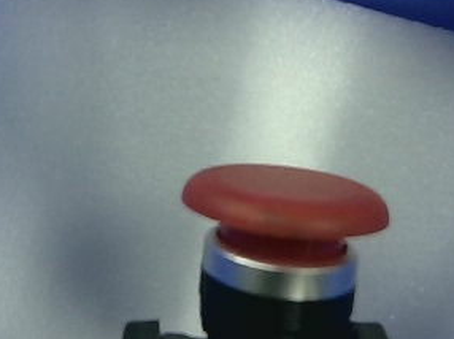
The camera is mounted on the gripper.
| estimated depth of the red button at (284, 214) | 14.4 centimetres |
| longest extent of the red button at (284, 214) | 4.1 centimetres |
